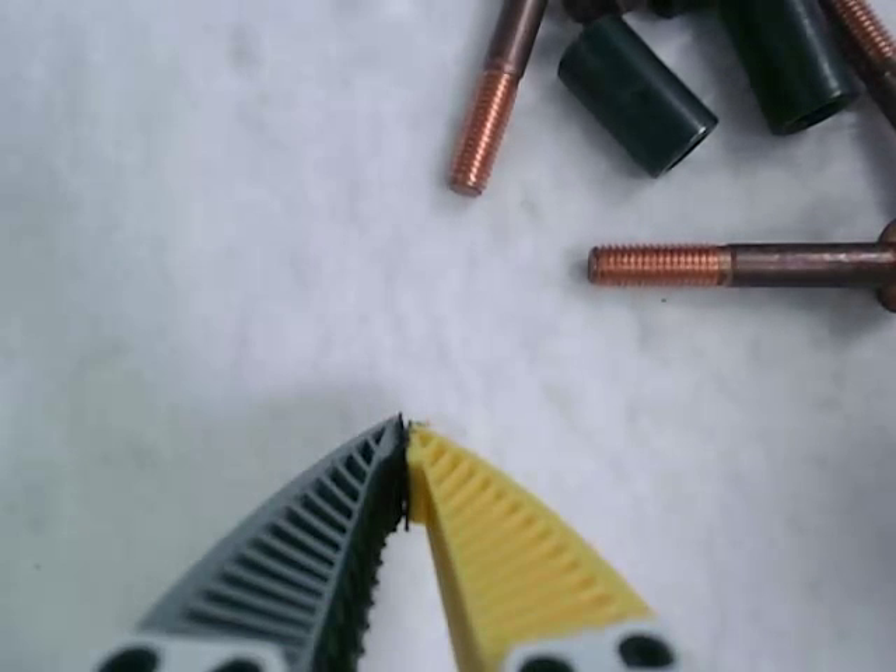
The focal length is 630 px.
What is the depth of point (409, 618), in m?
0.13
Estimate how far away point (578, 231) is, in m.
0.14
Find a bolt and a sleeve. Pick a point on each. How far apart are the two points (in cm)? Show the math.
Bolt: at (742, 262), depth: about 13.0 cm
Sleeve: at (637, 94), depth: about 12.9 cm
Difference across the image: about 4.0 cm
Depth difference = 13.0 - 12.9 = 0.1 cm
Distance = sqrt(difference across the image^2 + depth difference^2) = sqrt(4.0^2 + 0.1^2) = 4.0 cm
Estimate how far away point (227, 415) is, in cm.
13.7
